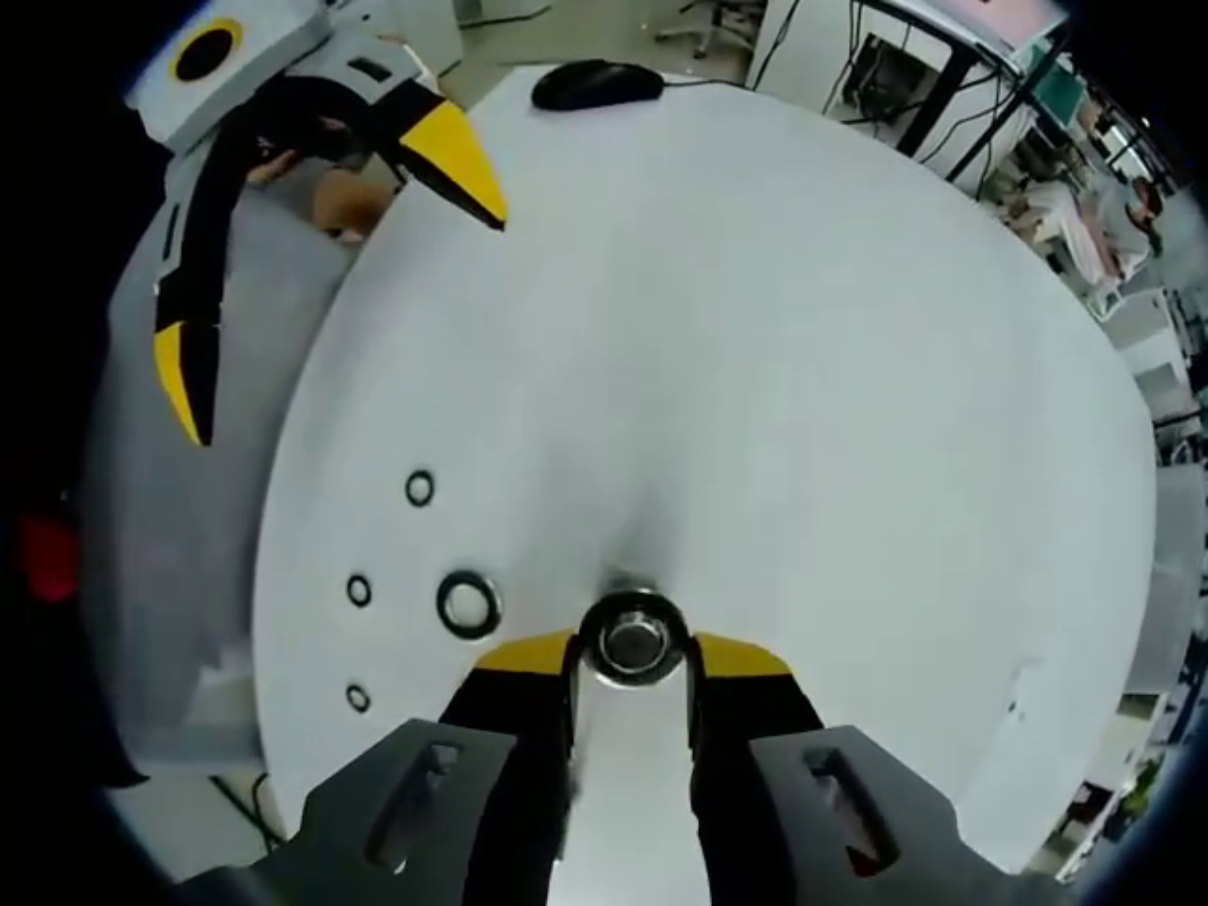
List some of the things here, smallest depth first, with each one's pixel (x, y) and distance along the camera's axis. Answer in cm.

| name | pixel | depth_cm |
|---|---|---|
| black metal ring | [612, 604] | 12.6 |
| black metal ring | [455, 578] | 17.9 |

